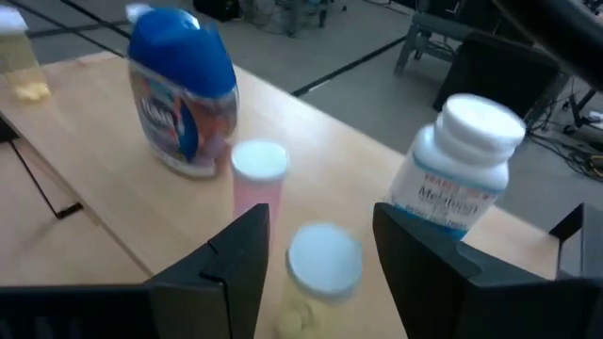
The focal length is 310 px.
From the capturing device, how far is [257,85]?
31.0cm

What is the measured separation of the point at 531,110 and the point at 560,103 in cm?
91.8

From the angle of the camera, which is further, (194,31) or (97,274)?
(97,274)

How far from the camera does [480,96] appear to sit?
215.7 centimetres

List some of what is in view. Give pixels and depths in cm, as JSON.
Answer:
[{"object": "white-capped yellowish bottle", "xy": [322, 256], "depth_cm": 10.4}, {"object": "blue bottle", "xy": [181, 89], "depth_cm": 15.8}, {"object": "large white bottle", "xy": [457, 174], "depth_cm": 15.6}, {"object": "pink bottle", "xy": [256, 169], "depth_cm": 13.1}]

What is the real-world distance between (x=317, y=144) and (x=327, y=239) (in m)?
0.150

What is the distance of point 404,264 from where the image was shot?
0.276 ft

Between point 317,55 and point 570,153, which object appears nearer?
point 570,153

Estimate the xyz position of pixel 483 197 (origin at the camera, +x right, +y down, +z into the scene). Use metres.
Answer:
(0.096, 0.015, 0.160)

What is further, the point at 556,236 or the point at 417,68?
the point at 417,68

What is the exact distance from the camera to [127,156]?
0.210 metres

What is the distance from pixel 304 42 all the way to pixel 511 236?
3141 mm

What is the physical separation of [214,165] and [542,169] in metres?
2.465

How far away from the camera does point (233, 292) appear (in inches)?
2.48

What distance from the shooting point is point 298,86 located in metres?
2.404

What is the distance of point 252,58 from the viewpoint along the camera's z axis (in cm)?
265.3

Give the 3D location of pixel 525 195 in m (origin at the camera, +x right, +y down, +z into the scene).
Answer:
(1.321, 0.159, 1.787)

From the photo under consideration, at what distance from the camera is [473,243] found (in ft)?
0.653
